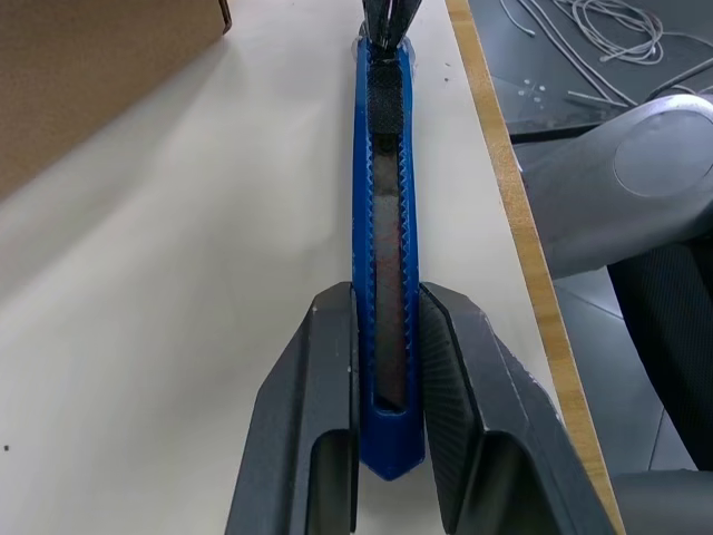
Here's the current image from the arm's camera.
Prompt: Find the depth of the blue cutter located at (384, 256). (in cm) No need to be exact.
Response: 10 cm, roughly.

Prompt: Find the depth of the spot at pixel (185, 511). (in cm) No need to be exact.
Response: 9 cm, roughly.

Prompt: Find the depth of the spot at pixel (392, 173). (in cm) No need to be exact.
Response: 11 cm, roughly.

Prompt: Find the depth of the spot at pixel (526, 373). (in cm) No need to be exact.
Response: 7 cm, roughly.

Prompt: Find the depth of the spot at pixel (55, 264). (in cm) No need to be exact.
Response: 11 cm, roughly.

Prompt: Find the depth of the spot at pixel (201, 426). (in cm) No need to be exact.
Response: 9 cm, roughly.

